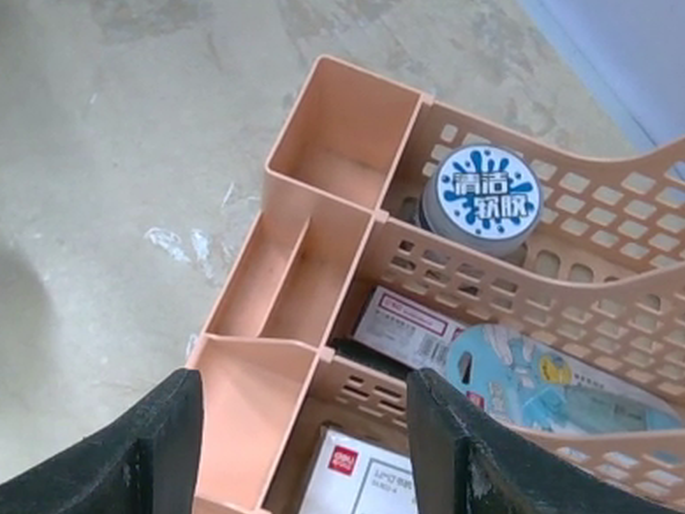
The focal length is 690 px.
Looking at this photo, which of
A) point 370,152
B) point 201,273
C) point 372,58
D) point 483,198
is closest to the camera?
point 483,198

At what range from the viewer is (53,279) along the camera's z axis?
0.409 metres

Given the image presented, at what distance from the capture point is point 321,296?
0.417 m

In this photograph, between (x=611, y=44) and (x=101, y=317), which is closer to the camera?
(x=101, y=317)

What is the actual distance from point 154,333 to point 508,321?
21.0cm

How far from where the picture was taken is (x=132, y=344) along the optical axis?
0.400 meters

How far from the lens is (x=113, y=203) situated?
43.5 cm

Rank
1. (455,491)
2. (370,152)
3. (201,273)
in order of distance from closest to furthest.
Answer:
(455,491), (201,273), (370,152)

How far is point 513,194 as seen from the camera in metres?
0.393

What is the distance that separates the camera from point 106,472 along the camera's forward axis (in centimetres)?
8.5

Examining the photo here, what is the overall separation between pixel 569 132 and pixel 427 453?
1.430 feet

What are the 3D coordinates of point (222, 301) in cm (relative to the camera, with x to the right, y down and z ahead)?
(-6.6, 2.5, 37.9)

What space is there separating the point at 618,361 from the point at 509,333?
64 millimetres

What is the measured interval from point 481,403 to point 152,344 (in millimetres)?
192

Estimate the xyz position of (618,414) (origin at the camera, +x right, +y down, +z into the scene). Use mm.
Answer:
(154, 88, 387)

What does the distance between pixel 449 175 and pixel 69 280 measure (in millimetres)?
233

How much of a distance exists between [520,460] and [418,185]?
1.233 feet

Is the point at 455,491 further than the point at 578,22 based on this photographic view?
No

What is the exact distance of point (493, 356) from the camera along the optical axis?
1.313 feet

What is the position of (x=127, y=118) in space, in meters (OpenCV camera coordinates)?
(-0.144, -0.092, 0.462)

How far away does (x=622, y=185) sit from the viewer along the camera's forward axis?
398mm

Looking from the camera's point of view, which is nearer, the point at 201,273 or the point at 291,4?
the point at 201,273

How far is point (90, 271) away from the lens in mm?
414
